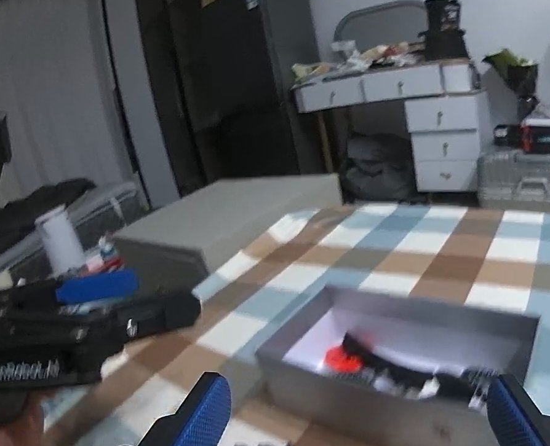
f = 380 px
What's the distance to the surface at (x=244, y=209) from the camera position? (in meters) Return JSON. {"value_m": 0.708}
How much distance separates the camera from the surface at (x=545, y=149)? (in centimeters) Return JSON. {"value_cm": 113.7}
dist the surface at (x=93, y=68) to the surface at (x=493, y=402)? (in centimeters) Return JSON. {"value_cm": 388.9}
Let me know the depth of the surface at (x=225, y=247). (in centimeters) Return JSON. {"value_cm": 59.0}
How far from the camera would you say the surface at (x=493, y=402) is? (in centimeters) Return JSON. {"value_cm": 8.9}
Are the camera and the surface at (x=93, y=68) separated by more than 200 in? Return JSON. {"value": false}
